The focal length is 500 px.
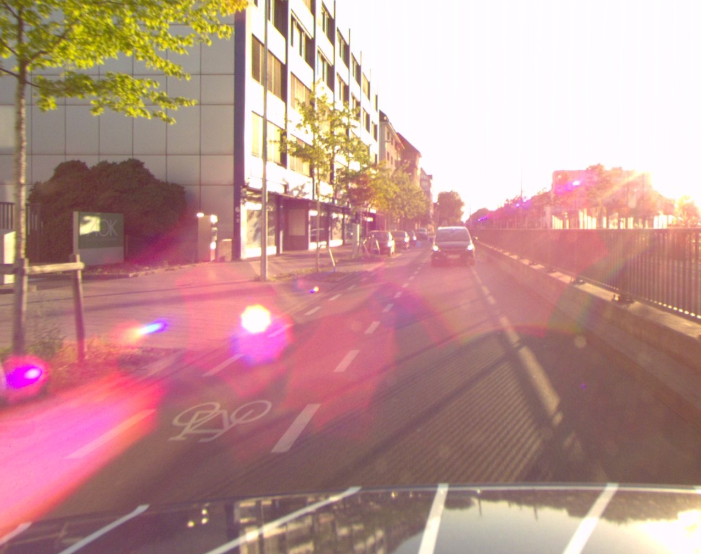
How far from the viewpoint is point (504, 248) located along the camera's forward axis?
20.8 metres

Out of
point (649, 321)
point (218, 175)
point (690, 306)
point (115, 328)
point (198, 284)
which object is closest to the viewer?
point (690, 306)

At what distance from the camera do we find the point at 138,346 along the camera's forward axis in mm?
7875

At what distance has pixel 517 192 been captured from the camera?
66482 mm

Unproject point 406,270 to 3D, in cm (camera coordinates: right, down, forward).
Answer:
(233, -27, 1969)

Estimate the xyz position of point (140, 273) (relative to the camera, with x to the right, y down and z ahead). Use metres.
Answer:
(-6.20, -0.20, 16.93)

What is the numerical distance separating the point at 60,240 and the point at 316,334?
12.6 metres

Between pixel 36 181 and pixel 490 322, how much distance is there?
855 inches

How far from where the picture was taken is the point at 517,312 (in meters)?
9.24

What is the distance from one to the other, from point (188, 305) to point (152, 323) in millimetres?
1919

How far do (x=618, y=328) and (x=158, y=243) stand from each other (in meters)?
18.9

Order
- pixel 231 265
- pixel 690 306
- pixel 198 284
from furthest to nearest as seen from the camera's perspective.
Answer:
pixel 231 265
pixel 198 284
pixel 690 306

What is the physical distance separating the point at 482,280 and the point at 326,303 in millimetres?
5562

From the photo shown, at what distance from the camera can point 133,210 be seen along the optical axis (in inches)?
735

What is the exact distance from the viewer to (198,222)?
72.5 feet

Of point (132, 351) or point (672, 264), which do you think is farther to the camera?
point (132, 351)

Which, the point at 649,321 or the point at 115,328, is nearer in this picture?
the point at 649,321

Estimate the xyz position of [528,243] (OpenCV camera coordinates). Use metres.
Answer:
(5.43, -0.98, 14.43)

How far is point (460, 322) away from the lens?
28.5 ft

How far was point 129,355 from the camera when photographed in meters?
7.27

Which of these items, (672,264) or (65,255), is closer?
(672,264)

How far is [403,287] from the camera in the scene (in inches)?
565

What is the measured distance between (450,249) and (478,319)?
11.3 meters
